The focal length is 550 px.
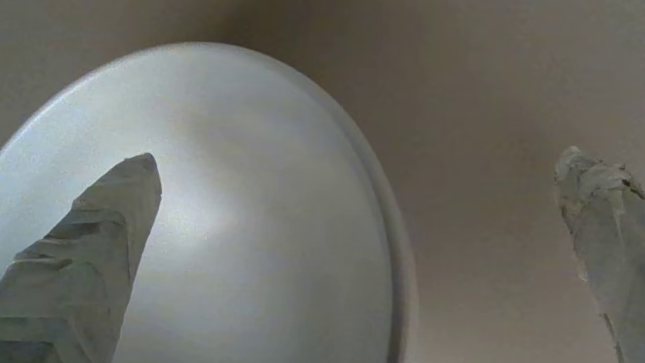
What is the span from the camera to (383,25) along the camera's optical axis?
0.596 ft

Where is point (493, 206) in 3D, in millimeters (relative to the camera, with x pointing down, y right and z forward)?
(7, 48, 153)

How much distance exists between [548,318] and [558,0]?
9.2cm

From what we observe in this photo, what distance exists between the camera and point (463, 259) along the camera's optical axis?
0.152m

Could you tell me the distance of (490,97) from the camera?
16.2 cm

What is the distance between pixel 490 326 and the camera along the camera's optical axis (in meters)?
0.145

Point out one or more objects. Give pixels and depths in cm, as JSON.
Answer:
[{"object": "bowl", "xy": [249, 275], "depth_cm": 16.2}]

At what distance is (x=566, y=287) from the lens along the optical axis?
0.461ft

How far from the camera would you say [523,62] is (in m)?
0.161

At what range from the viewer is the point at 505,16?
0.548ft

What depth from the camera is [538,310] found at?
141 mm

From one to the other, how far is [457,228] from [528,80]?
4.8 cm

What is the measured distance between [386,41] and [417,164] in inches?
1.73

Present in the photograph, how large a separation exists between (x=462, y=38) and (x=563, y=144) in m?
0.045

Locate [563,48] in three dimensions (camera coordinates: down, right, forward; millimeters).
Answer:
(-38, 69, 158)
